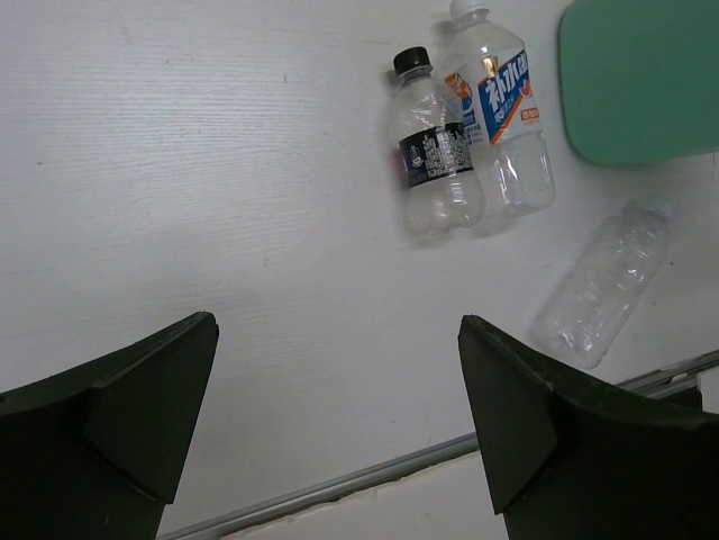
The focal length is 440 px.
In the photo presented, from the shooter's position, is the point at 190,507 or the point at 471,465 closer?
the point at 190,507

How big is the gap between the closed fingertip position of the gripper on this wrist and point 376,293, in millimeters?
253

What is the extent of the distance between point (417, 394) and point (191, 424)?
320mm

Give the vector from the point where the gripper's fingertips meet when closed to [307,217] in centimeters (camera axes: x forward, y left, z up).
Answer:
(22.3, 3.2, 6.4)

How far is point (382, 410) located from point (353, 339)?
75 millimetres

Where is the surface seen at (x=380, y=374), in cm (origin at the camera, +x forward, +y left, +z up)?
(40.6, -2.7, -9.2)

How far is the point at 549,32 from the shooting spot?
453mm

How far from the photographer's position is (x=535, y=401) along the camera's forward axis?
88mm

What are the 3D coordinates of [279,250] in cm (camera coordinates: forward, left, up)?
(36.5, 5.9, 2.0)

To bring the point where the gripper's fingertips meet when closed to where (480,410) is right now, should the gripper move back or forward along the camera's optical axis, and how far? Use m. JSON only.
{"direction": "back", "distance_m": 0.023}

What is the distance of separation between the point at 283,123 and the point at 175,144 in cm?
8.6

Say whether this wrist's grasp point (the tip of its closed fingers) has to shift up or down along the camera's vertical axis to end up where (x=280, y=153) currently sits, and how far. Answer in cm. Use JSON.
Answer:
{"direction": "up", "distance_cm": 11.5}

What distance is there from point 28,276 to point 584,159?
53.0cm

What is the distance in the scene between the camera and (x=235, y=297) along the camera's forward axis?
0.35 m

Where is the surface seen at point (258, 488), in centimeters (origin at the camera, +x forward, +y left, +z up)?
(37.2, 7.8, -18.2)

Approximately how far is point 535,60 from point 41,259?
1.572 ft

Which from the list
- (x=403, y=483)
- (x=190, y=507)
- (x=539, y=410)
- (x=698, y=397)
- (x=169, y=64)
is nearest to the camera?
(x=539, y=410)

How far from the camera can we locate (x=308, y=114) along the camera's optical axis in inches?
14.45

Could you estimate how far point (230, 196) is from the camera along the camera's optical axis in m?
0.35

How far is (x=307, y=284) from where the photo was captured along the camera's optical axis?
376 mm

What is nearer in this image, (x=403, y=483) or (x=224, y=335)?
(x=224, y=335)

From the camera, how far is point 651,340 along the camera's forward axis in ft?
1.77

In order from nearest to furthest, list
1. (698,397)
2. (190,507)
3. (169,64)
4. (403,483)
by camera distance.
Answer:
(169,64) < (190,507) < (403,483) < (698,397)

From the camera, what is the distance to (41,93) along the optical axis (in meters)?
0.30

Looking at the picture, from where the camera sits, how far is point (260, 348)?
1.196 feet

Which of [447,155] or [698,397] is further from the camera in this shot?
[698,397]

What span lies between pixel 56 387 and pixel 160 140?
287 mm
